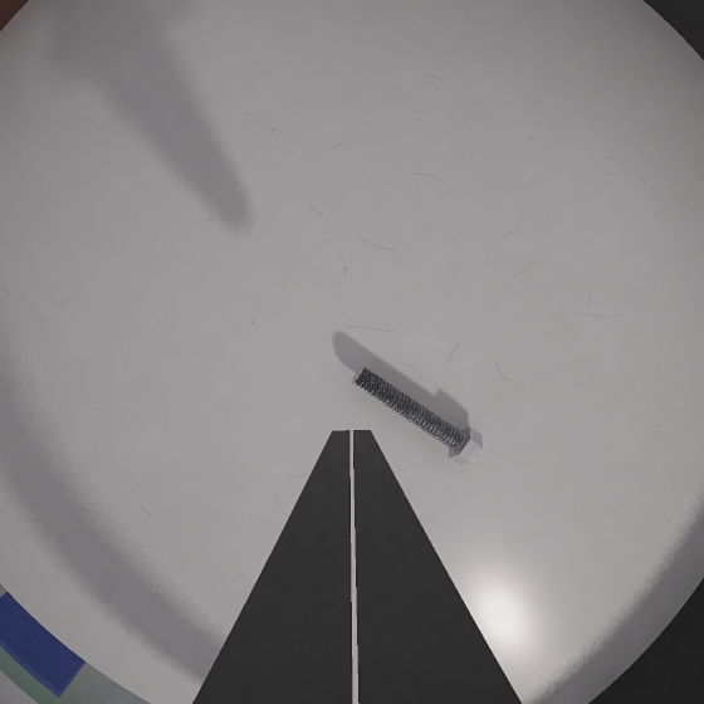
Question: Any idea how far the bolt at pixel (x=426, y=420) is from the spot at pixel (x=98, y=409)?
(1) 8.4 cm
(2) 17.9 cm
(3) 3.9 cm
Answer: (2) 17.9 cm

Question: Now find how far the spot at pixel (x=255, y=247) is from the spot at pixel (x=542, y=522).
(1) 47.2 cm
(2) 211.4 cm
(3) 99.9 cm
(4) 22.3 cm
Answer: (4) 22.3 cm

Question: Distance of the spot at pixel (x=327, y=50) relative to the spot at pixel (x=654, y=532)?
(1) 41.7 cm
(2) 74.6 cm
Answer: (1) 41.7 cm

